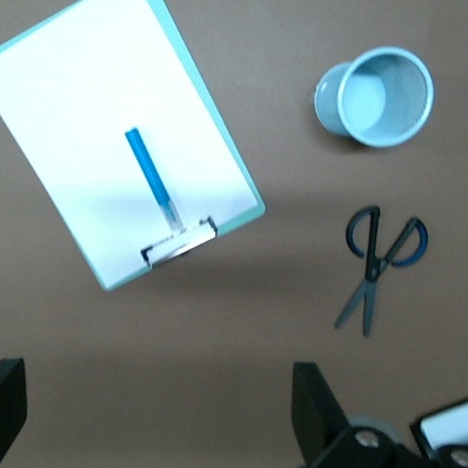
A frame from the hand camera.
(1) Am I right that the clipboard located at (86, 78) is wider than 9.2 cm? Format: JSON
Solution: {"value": true}
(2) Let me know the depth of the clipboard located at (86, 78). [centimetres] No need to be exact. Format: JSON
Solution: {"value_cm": 52}
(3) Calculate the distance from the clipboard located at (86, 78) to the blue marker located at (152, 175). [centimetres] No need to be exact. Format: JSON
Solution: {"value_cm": 13}
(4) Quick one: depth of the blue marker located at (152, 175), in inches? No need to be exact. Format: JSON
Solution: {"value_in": 21}
